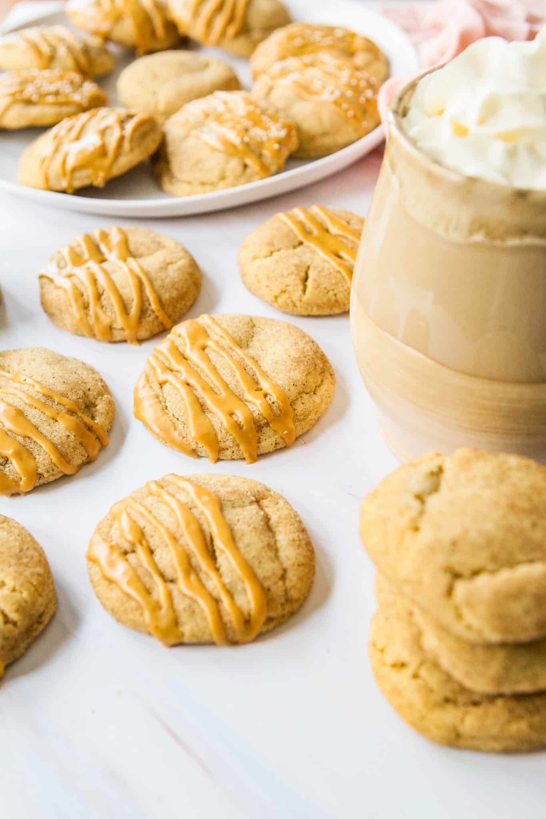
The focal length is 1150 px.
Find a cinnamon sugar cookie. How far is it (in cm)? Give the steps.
Position in the image: (202, 559)
Edges: (87, 559), (313, 559)
Span in the image = 313 - 87 = 226 px
True span ~ 7.4 cm
Depth = focal length * true span / span in the image = 1150 * 7.4 / 226 = 37.7 cm
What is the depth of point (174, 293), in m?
0.478
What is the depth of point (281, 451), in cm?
43.2
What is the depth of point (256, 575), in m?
0.374
